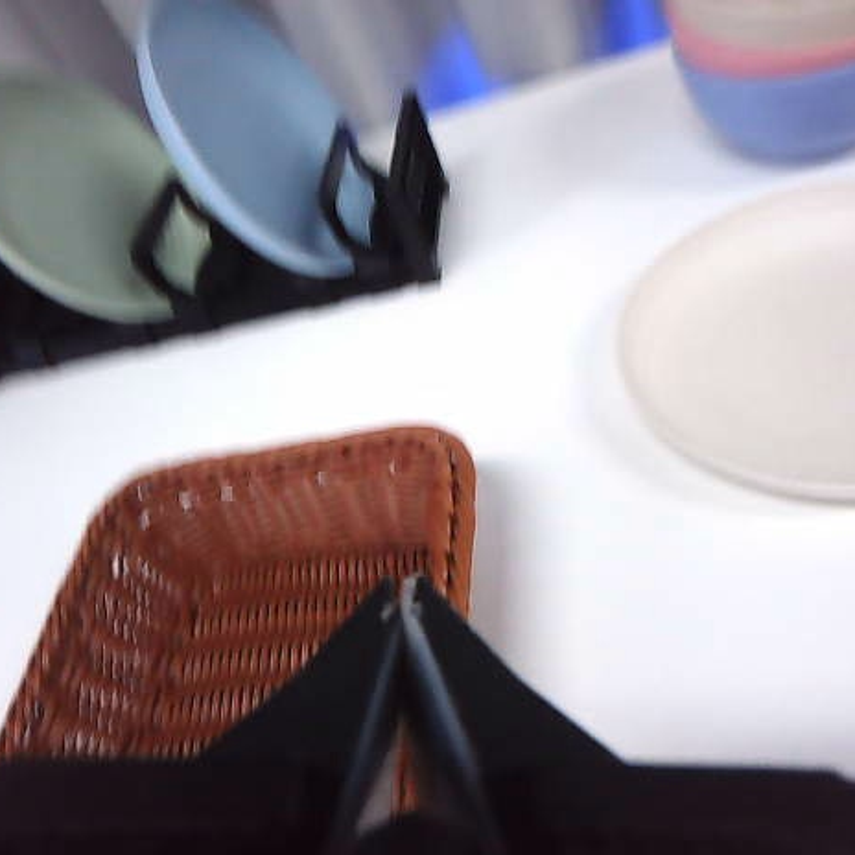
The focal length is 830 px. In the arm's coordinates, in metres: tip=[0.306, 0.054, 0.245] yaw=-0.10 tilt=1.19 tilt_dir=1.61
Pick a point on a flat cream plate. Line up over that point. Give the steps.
Flat cream plate: pixel (813, 339)
Going straight down, the gripper lands: below the image
Offset right in the image ≈ 0.146 m
Offset up in the image ≈ 0.261 m
Image right, in the arm's axes = (cos(yaw), sin(yaw)) = (cos(-0.10), sin(-0.10)) = (0.995, -0.100)
Image up, in the arm's axes = (-sin(yaw), cos(yaw)) = (0.100, 0.995)
Move = offset right · image right + offset up · image up = 0.146 · (0.995, -0.100) + 0.261 · (0.100, 0.995) = (0.171, 0.245) m
Goal = tip + move = (0.306, 0.054) + (0.171, 0.245) = (0.477, 0.299) m
Length of the move = √(0.171² + 0.245²) = 0.299 m
Lined up already (within 0.02 m)? 0.299 ≥ 0.02, so no
